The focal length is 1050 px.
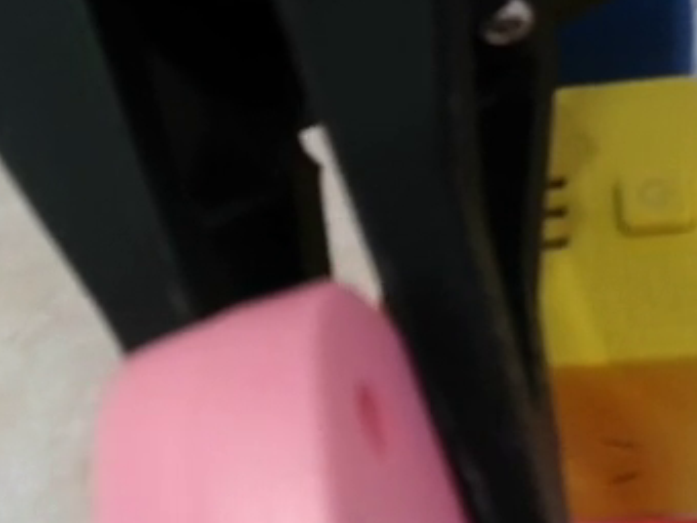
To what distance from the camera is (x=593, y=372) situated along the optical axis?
0.500 ft

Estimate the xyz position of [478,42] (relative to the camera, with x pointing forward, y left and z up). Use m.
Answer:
(0.121, -0.015, 0.026)

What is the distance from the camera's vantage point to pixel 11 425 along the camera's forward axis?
0.275 metres

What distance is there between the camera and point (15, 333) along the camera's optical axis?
0.962 feet

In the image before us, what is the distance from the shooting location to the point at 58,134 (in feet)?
0.306

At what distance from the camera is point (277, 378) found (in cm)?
6.5

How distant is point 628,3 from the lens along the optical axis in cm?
19.6

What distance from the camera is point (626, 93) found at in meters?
0.178

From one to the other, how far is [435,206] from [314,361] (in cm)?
2.4

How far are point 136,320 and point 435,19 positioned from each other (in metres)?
0.037

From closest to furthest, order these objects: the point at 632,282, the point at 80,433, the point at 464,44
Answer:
1. the point at 464,44
2. the point at 632,282
3. the point at 80,433

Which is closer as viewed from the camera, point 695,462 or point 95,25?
point 95,25

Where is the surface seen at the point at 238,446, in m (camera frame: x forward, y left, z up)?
(0.062, 0.007, -0.011)

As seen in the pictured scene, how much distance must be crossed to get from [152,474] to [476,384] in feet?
0.100

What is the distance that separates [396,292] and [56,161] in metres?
0.033

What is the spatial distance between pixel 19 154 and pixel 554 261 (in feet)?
0.306

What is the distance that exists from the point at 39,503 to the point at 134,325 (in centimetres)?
18.6

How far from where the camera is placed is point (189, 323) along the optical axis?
9.0 cm

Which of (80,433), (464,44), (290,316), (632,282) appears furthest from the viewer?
(80,433)

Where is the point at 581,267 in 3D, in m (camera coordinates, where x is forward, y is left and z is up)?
(0.161, -0.036, -0.001)

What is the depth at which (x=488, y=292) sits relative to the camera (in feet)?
0.281

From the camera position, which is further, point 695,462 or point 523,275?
point 695,462

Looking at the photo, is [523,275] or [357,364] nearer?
[357,364]
